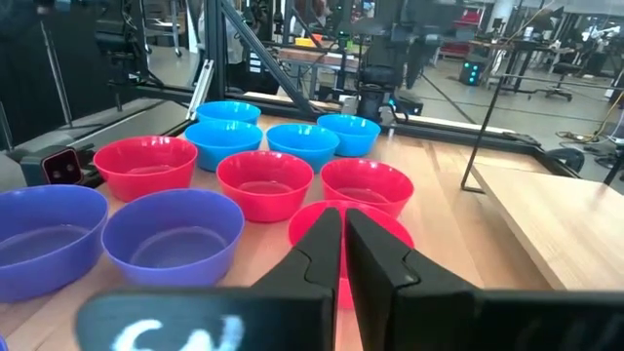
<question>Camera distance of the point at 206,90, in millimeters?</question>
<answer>Roughly 647 mm from the viewpoint.</answer>
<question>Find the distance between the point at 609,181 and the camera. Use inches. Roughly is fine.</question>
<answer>About 17 in.</answer>
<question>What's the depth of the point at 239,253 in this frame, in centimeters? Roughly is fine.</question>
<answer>I'd estimate 32 cm.</answer>
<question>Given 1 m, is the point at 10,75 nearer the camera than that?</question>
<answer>nope</answer>
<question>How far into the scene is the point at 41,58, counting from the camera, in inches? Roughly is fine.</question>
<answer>It's about 69 in away.</answer>
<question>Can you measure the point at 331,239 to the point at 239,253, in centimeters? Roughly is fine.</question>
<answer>Roughly 26 cm in a straight line.</answer>
